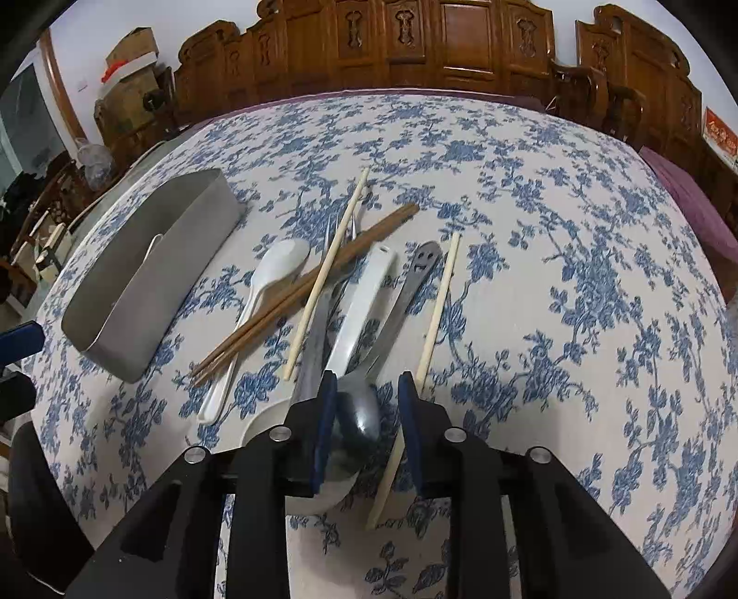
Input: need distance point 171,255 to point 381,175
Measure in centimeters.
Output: 20.6 centimeters
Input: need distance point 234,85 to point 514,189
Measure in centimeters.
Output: 163.5 centimeters
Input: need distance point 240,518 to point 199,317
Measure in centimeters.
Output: 18.2 centimeters
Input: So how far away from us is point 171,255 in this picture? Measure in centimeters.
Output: 18.2 centimeters
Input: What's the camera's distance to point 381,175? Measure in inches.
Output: 10.2 inches
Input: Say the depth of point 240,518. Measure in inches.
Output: 1.8 inches
